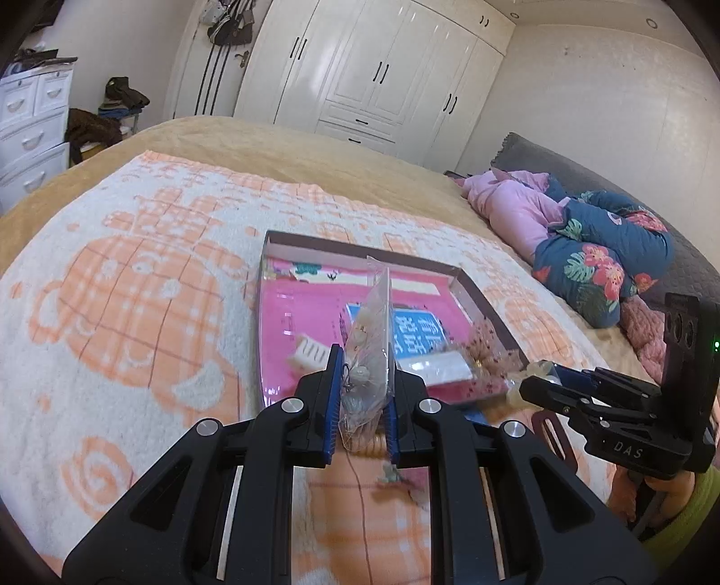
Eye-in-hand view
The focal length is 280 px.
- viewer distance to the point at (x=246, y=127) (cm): 107.3
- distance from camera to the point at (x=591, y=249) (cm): 59.3
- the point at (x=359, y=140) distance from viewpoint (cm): 240.2
